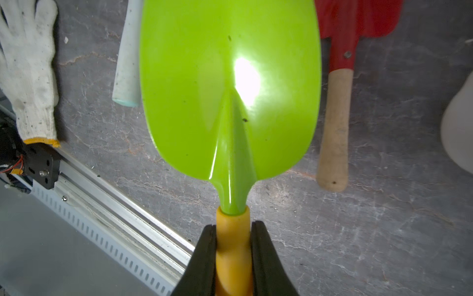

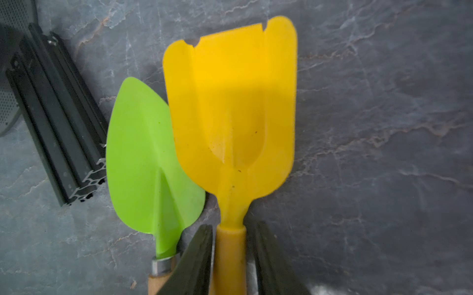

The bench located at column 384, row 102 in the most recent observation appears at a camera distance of 0.083m.
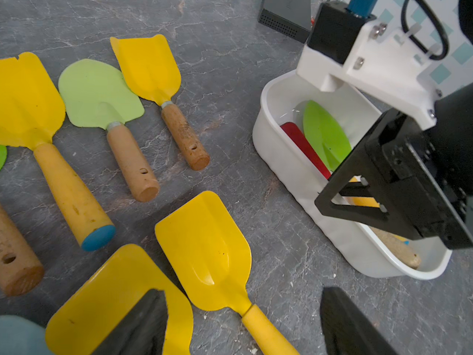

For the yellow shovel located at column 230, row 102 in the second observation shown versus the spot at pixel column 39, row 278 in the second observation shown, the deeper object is the spot at pixel column 39, row 278 in the second observation shown.
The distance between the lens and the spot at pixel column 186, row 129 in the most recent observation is 0.259m.
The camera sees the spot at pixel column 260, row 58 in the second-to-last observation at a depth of 0.087m.
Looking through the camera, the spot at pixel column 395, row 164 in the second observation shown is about 0.081m away.
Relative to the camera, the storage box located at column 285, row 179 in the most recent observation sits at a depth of 0.287m.
